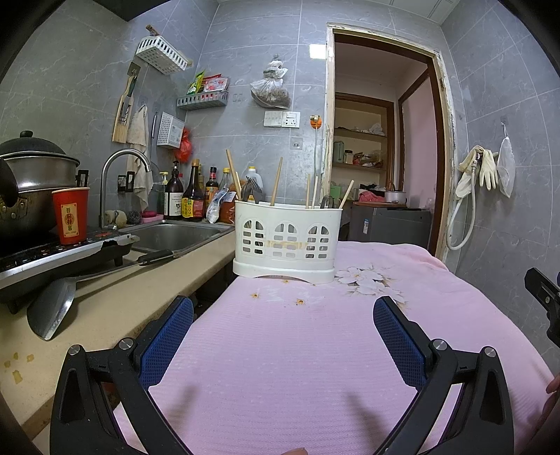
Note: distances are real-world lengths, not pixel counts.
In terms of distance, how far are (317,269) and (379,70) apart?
91.77 inches

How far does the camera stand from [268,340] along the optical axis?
195 mm

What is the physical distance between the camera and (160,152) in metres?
0.822

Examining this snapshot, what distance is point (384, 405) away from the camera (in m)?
0.107

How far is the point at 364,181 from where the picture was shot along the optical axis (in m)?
2.125

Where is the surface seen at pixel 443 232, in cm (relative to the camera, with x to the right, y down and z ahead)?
(86.7, -1.7, 90.5)

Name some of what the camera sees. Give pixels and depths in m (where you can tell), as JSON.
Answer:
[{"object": "white plastic utensil holder", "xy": [285, 242], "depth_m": 0.341}, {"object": "fork", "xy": [255, 191], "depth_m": 0.889}, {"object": "red cup", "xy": [71, 221]}, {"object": "pot", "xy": [32, 182]}, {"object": "beige counter", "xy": [105, 315], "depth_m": 0.169}, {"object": "stove", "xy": [42, 256]}]

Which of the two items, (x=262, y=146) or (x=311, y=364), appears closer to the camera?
(x=311, y=364)

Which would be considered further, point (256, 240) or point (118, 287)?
point (256, 240)

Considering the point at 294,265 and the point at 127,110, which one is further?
the point at 127,110

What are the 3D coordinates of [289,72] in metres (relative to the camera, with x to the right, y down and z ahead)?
(0.044, -0.821, 0.849)

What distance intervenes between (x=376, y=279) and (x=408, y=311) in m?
0.121

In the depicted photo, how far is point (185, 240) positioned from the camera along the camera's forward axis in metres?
0.776

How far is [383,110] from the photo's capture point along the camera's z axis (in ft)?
6.203

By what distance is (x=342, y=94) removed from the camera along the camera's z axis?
1860 mm

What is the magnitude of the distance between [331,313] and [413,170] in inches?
73.01

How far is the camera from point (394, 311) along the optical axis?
0.085m

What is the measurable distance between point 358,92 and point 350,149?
2.256 ft
